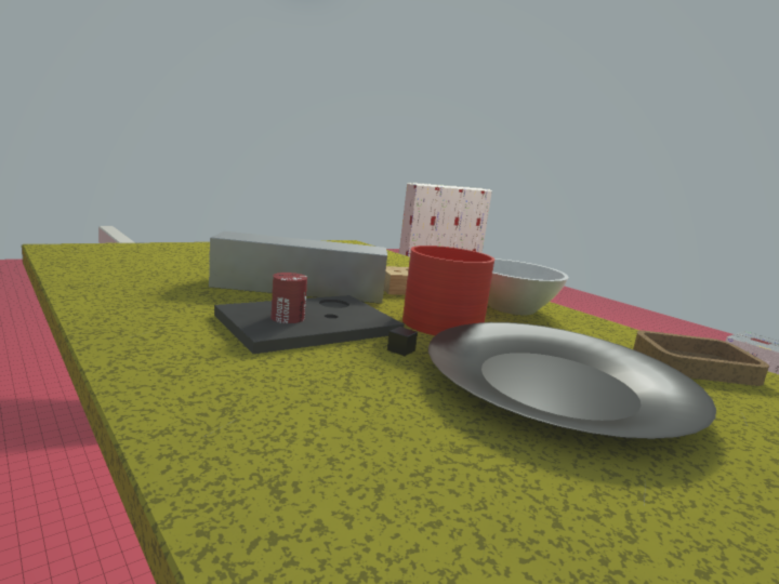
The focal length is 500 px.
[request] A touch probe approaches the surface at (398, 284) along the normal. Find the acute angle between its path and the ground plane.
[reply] approx. 0°
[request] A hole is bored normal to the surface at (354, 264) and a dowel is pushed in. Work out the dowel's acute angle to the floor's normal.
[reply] approx. 90°
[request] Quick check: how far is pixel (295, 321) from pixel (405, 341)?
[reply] approx. 10.8 cm
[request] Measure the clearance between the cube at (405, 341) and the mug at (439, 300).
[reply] approx. 5.3 cm
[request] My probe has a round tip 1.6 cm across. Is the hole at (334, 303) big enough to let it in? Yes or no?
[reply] yes
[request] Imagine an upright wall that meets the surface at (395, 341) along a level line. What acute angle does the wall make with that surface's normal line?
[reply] approx. 90°
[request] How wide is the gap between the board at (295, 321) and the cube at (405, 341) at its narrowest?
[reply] approx. 2.5 cm
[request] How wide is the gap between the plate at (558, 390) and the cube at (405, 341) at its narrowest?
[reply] approx. 1.6 cm
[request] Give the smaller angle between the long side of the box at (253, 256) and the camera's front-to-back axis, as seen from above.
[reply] approx. 86°
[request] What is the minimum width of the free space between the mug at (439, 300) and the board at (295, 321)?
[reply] approx. 2.0 cm
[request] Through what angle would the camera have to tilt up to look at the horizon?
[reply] approx. 14°
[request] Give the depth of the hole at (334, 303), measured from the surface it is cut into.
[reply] approx. 0.3 cm
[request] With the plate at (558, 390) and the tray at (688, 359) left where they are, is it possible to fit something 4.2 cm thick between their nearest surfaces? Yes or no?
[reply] no
